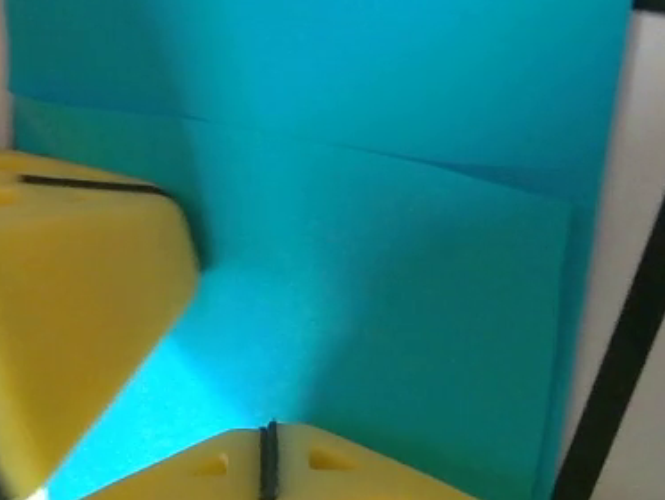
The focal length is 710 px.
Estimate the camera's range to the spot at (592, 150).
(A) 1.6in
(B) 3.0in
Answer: (B) 3.0in
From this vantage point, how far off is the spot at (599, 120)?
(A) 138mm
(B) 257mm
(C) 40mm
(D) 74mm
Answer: (D) 74mm
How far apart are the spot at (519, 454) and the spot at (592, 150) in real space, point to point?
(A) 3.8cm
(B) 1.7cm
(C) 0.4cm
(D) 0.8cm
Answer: (A) 3.8cm
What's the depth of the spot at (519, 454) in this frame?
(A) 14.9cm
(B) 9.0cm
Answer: (B) 9.0cm
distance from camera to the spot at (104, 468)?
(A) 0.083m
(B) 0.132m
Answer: (B) 0.132m
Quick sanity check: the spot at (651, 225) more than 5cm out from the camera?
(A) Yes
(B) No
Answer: (A) Yes
